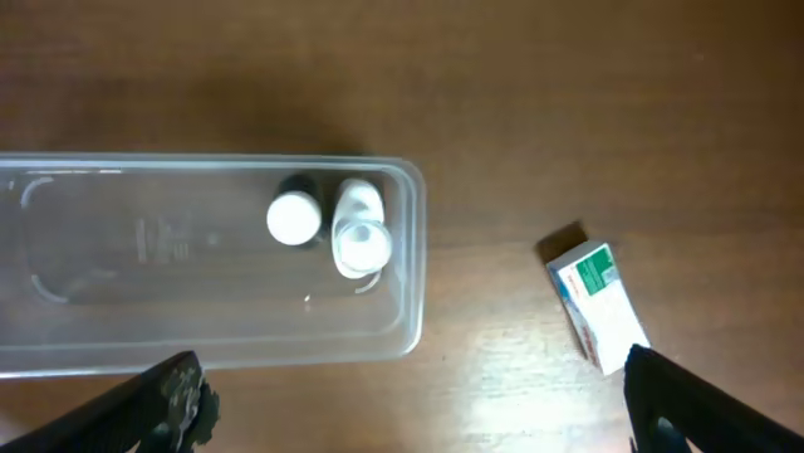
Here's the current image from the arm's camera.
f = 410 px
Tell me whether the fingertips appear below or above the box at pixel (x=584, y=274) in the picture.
below
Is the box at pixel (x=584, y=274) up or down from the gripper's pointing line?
down
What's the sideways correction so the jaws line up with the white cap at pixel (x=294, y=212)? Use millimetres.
61 millimetres left
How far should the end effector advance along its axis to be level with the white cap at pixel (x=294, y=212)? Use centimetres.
14.4 centimetres
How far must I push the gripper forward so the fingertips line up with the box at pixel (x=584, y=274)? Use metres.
0.242 metres
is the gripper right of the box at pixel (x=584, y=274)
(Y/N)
N
